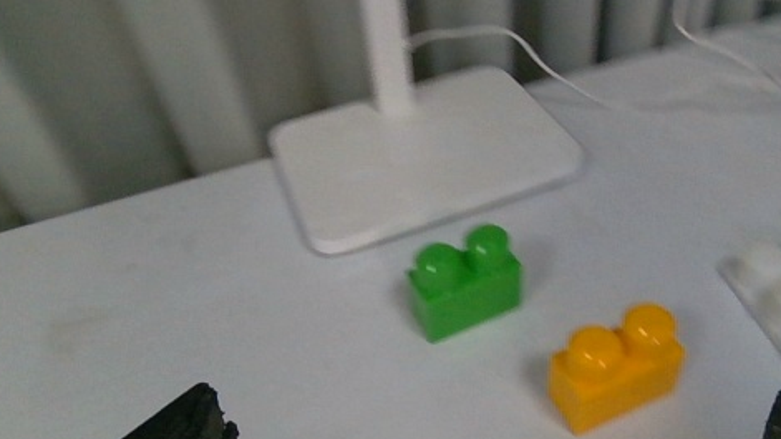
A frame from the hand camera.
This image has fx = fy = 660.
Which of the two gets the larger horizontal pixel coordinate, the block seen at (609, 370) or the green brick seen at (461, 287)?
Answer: the block
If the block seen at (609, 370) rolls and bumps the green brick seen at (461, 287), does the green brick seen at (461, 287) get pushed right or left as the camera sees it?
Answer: left
